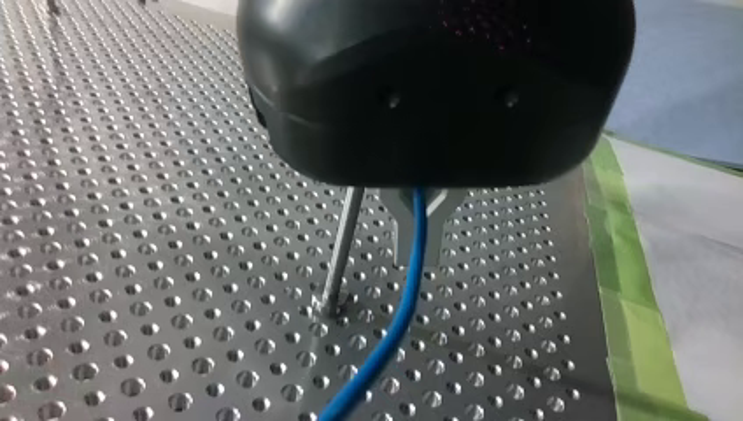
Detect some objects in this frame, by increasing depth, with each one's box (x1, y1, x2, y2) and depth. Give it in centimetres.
1. metal rod: [321, 188, 364, 316]; 24.8 cm
2. green tape: [584, 139, 706, 421]; 28.7 cm

